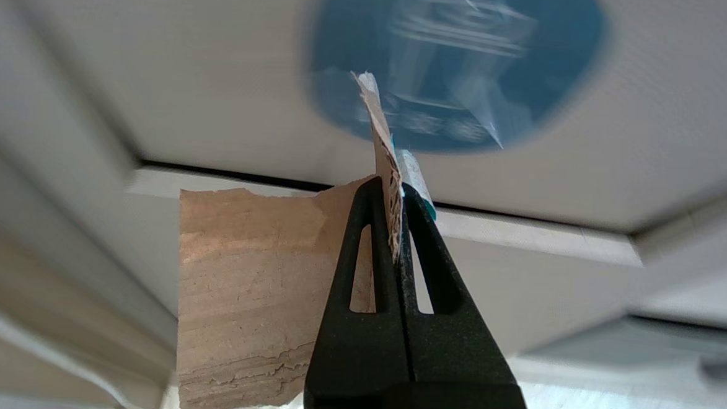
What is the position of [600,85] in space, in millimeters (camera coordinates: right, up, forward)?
(85, 43, 146)

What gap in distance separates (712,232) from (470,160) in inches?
5.38

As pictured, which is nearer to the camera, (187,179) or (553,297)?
(187,179)

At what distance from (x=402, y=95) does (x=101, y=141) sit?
161 mm

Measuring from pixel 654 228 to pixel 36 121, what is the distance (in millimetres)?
334

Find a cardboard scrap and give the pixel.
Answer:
(245, 302)

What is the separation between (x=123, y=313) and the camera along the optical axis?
0.413 m

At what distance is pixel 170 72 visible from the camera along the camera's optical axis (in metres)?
0.159

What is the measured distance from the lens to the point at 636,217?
0.742ft

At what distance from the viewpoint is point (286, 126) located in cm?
18.5

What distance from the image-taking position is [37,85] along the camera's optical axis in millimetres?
169

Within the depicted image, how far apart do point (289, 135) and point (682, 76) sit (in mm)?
153

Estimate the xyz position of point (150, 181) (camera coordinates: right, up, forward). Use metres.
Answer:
(-0.127, 0.014, 0.235)

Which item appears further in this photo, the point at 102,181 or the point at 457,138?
the point at 102,181

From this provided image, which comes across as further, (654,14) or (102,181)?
(102,181)

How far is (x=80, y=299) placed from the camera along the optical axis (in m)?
0.337

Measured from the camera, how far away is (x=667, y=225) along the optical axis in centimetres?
22.6

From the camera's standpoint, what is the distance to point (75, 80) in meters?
0.172
